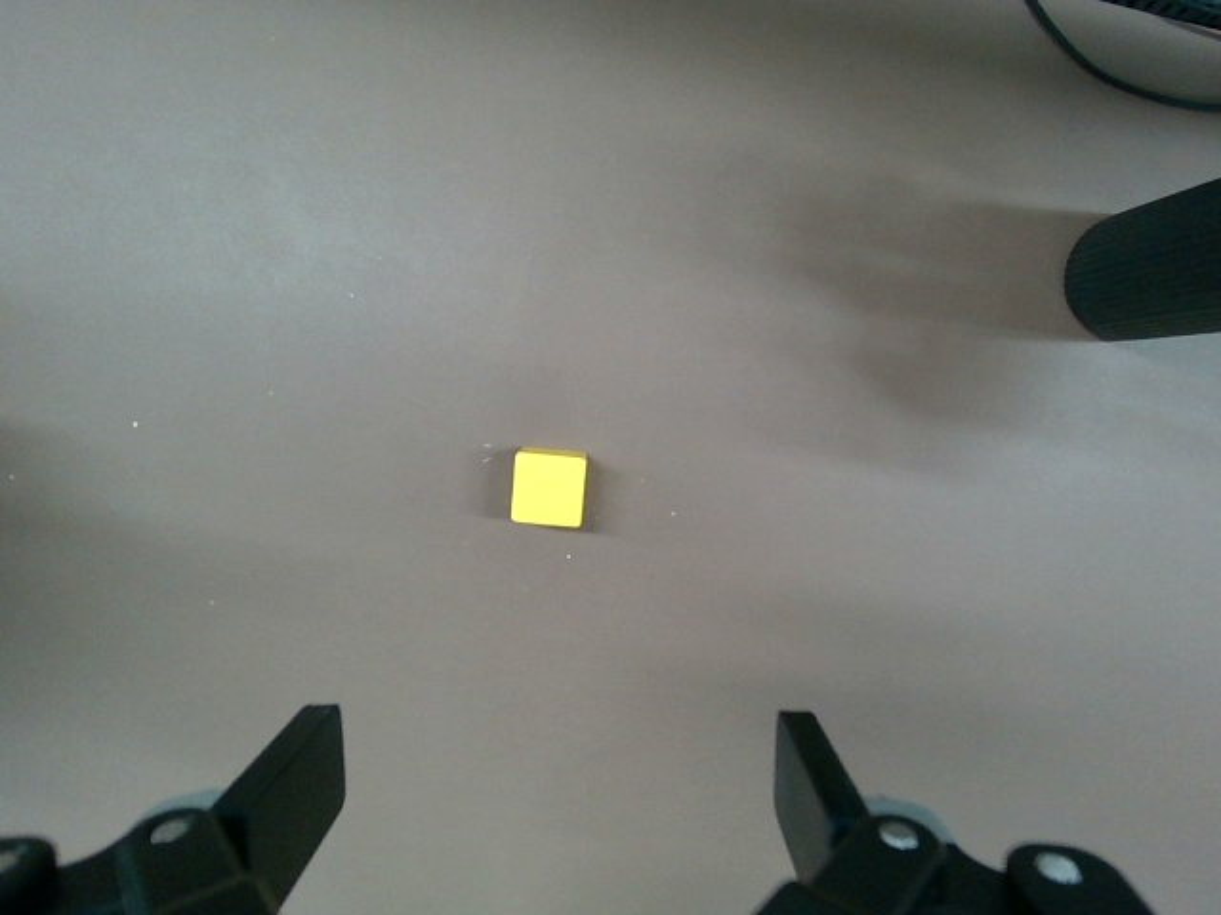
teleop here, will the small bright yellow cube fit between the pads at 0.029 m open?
no

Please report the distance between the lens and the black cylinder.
around 0.468 m

